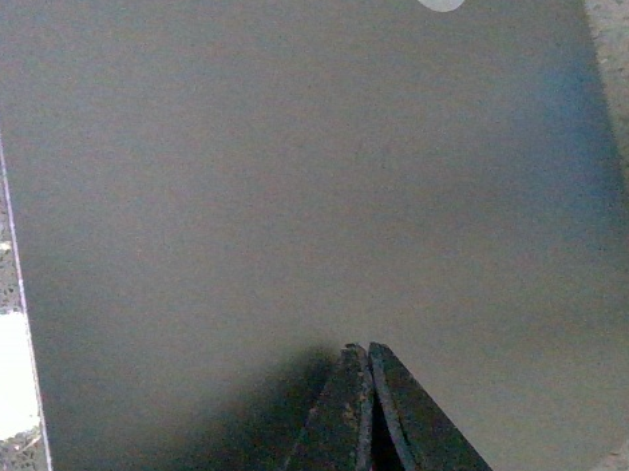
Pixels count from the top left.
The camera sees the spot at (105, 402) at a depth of 3.1 in.
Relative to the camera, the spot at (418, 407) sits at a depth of 3.1 in.
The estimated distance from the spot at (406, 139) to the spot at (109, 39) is 2.5 in.
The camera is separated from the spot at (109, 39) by 3.5 in.
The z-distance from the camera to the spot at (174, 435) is 3.3 in.
